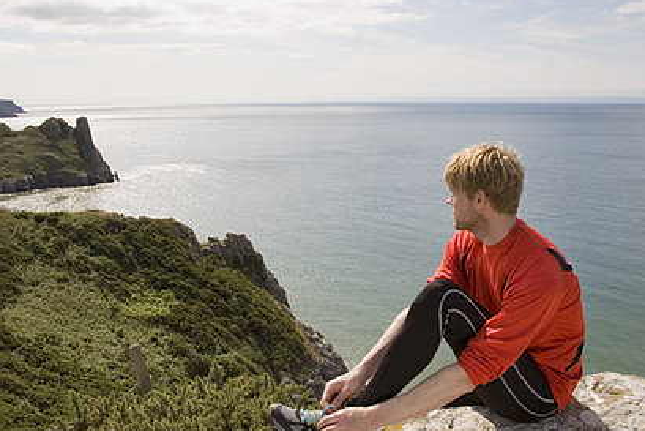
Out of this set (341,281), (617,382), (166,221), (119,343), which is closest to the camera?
(617,382)

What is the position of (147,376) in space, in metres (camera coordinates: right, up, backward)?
(-3.84, -3.52, -11.22)

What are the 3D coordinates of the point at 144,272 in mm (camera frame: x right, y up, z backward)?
(-11015, -3517, -31538)

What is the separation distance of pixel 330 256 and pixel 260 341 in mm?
26722

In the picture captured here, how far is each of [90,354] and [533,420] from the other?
21.3m

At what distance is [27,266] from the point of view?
92.5 feet

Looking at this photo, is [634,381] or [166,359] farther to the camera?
[166,359]

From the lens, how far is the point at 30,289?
26.1m

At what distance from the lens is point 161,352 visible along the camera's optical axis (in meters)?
24.0

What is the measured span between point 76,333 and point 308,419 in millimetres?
22148

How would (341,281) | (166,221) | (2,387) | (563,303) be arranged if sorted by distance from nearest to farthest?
(563,303), (2,387), (166,221), (341,281)

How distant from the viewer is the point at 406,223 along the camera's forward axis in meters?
66.5

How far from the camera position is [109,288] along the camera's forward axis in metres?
28.9

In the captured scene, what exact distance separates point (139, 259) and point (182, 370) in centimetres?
1162

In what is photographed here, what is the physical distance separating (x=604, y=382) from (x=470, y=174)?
106 inches

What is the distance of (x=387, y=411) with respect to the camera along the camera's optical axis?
3755mm

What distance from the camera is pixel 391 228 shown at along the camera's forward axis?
65.1 metres

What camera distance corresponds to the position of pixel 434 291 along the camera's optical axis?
386cm

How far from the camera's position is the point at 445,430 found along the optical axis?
4588 millimetres

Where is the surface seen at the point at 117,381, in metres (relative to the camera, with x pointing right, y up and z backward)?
(-8.07, -6.51, -20.04)

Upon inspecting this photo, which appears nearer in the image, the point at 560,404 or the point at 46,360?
the point at 560,404

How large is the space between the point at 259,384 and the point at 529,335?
21.9ft
